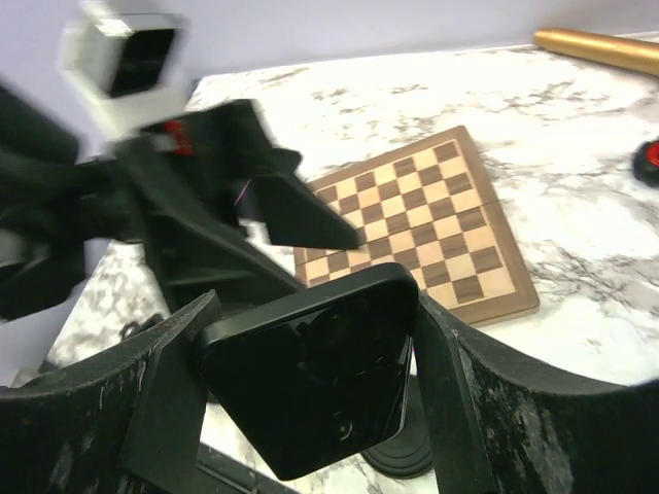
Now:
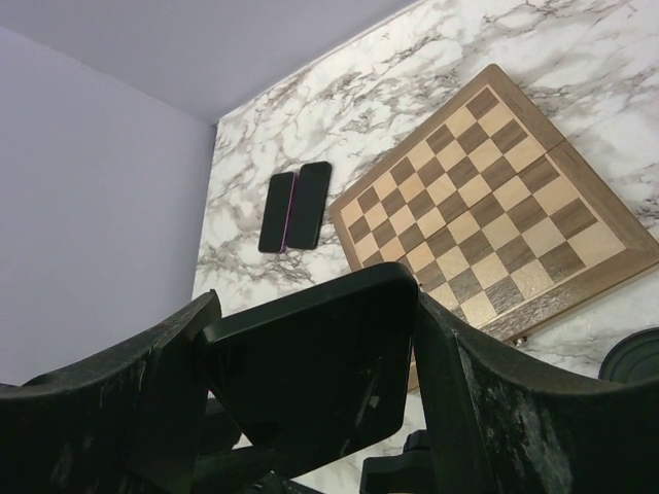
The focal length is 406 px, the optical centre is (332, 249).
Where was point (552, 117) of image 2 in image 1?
[493, 182]
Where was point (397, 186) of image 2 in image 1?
[357, 193]
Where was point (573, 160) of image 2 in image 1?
[498, 217]
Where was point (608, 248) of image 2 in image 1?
[503, 288]
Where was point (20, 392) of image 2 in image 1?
on the gripper
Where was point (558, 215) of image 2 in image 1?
[476, 254]
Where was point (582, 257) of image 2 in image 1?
[484, 290]
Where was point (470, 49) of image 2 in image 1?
[448, 108]
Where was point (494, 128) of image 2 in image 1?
[449, 173]
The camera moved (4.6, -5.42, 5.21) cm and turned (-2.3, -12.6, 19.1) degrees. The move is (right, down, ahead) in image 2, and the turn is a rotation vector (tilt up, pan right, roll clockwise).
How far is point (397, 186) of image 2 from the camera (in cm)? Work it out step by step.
In image 1: (357, 193)
Lens distortion: small
Without the rotation = (357, 193) rotated by (2.3, 12.6, -19.1) degrees = (424, 154)
Parallax in y = 154 − 186 = -32 px
Pixels from centre = 154 − 249 = -95 px
Depth = (focal length × move down − pixels from centre × move ahead) ÷ parallax = (406 × (-5.42) − (-95) × 5.21) ÷ (-32) = (-2200.52 − (-494.95)) ÷ (-32) = -1705.57 ÷ (-32) = 53.3 cm
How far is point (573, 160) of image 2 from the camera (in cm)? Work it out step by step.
In image 1: (498, 217)
Lens distortion: small
Without the rotation = (498, 217) rotated by (2.3, 12.6, -19.1) degrees = (588, 120)
Parallax in y = 120 − 160 = -40 px
Pixels from centre = 120 − 249 = -129 px
Depth = (focal length × move down − pixels from centre × move ahead) ÷ parallax = (406 × (-5.42) − (-129) × 5.21) ÷ (-40) = (-2200.52 − (-672.09)) ÷ (-40) = -1528.43 ÷ (-40) = 38.2 cm
